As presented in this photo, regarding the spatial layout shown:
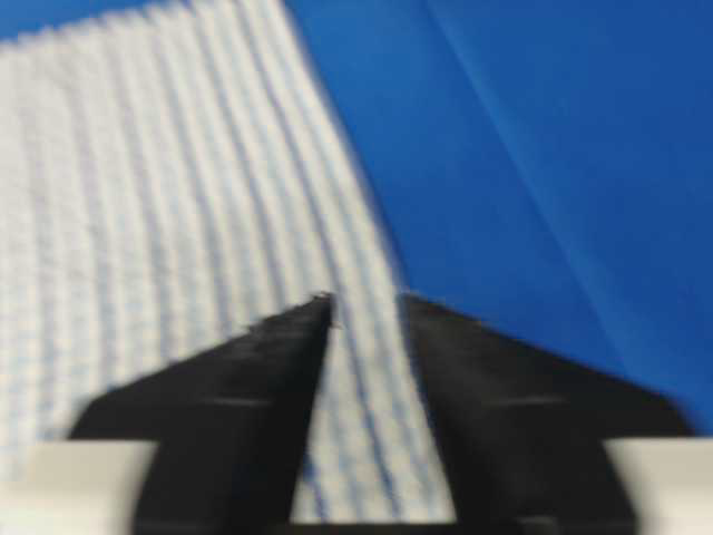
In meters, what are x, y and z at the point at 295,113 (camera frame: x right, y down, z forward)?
(-0.031, -0.091, 0.402)

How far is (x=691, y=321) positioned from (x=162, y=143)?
282mm

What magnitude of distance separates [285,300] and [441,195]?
97mm

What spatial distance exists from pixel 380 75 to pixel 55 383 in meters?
0.241

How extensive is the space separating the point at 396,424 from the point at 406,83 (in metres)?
0.204

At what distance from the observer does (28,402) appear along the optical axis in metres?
0.319

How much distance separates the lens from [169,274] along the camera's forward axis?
351 mm

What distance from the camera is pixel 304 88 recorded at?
413 millimetres

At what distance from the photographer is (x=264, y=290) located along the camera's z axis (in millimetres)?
342

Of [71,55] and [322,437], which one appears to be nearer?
[322,437]

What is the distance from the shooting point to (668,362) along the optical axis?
1.023 feet

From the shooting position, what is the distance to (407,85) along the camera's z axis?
0.412 metres

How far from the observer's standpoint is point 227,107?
1.342 feet

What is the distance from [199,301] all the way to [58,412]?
0.257ft

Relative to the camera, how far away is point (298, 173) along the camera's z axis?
37.8 cm

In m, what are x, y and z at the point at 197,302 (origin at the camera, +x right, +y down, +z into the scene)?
(-0.073, 0.012, 0.341)

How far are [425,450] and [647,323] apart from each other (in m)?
0.116

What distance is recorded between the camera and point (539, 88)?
0.403 meters

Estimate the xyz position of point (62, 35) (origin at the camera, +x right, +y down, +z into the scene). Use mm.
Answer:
(-181, -152, 452)

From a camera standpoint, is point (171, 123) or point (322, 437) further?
point (171, 123)

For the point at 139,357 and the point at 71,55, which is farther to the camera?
the point at 71,55
